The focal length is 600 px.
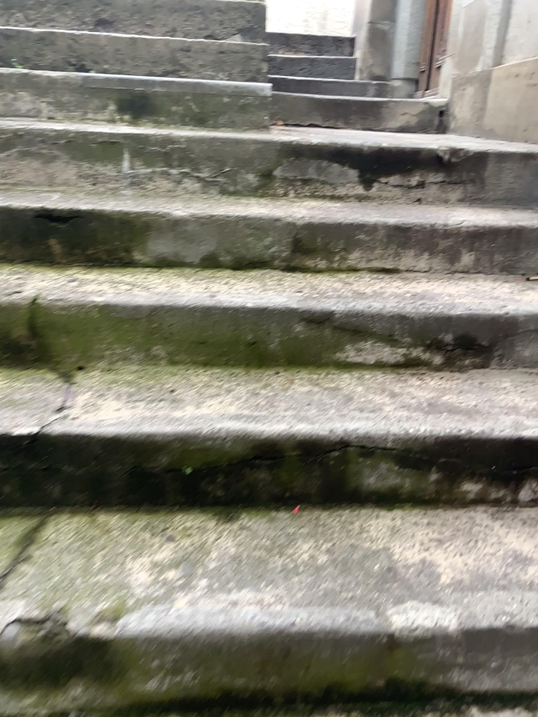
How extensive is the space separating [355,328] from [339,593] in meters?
0.64

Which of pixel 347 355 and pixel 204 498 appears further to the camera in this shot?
pixel 347 355

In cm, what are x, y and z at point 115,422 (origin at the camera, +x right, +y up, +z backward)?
(-29, -14, -112)

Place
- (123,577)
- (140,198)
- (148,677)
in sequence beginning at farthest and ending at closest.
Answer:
(140,198) → (123,577) → (148,677)

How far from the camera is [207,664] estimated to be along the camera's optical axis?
0.92 metres

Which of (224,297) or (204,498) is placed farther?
(224,297)

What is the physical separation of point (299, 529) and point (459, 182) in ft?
4.16

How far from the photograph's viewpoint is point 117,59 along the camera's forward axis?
2178 millimetres

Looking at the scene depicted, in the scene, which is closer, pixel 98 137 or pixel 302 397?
pixel 302 397

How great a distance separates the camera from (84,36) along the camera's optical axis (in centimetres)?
228

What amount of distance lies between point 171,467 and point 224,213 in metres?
0.74

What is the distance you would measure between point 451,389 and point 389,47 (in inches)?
146

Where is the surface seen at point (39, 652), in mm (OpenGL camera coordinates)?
(-339, -447, -882)

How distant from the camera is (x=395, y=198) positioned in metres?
1.77

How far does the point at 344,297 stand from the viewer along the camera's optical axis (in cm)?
146

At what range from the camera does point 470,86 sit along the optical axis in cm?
279

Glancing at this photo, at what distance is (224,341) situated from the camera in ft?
4.53

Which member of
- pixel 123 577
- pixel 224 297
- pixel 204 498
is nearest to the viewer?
pixel 123 577

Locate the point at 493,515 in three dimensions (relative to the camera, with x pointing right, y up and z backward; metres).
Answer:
(0.45, -0.33, -1.18)

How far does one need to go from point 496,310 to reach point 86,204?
3.57 ft

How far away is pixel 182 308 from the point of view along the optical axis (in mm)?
1348

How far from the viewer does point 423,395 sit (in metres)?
1.31

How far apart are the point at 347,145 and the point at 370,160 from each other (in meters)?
0.08
